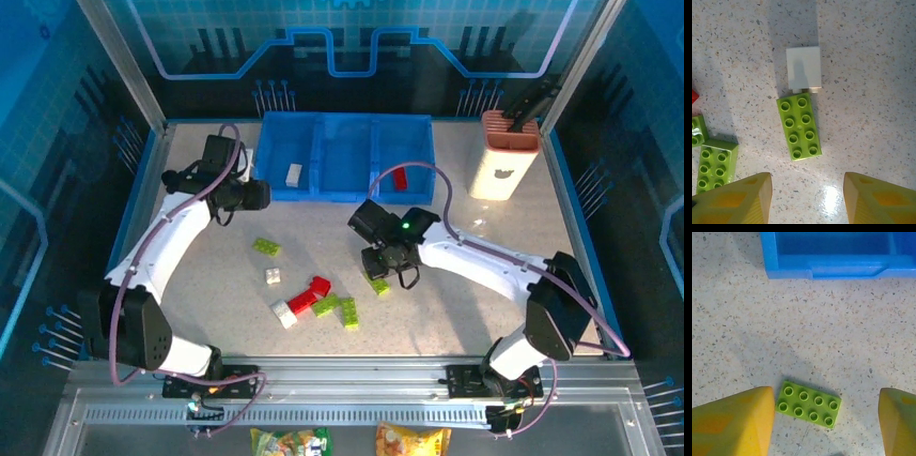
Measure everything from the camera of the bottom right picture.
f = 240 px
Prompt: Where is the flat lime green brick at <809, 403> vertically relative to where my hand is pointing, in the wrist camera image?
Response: It's 12.3 cm down.

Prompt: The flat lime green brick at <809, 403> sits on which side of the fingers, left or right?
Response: Left, no doubt.

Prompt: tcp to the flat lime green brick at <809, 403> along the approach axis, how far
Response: Still 10.9 cm.

